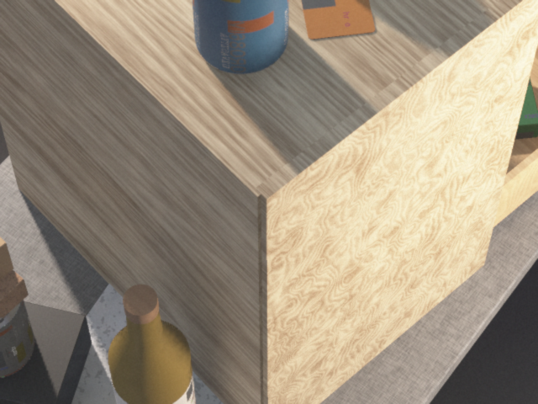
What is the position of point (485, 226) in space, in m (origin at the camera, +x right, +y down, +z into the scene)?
(0.221, 0.025, 1.656)

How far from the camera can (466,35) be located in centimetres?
128.7

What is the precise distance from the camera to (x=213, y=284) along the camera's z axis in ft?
4.72

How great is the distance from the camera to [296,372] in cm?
154.4

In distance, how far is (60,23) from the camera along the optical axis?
1330 mm

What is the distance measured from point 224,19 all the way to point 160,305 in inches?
19.13

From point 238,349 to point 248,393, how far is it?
81 mm

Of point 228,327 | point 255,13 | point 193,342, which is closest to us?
point 255,13

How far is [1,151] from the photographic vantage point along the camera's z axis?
258.3 centimetres

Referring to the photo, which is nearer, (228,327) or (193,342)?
(228,327)

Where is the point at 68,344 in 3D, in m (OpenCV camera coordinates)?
(-0.201, 0.143, 1.626)

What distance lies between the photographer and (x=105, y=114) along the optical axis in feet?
4.54

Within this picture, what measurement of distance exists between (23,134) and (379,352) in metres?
0.43

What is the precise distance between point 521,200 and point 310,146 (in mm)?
583

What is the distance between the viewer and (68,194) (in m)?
1.64

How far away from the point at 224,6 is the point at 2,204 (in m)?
0.67

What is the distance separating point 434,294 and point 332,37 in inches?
18.86

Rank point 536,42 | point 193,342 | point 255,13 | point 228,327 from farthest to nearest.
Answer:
point 193,342
point 228,327
point 536,42
point 255,13

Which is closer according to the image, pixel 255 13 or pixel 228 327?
pixel 255 13

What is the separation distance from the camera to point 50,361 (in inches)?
63.64

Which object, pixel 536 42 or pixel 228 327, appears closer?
pixel 536 42

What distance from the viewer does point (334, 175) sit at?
1.27 meters

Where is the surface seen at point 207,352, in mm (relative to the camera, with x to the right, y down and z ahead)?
(-61, 147, 1593)
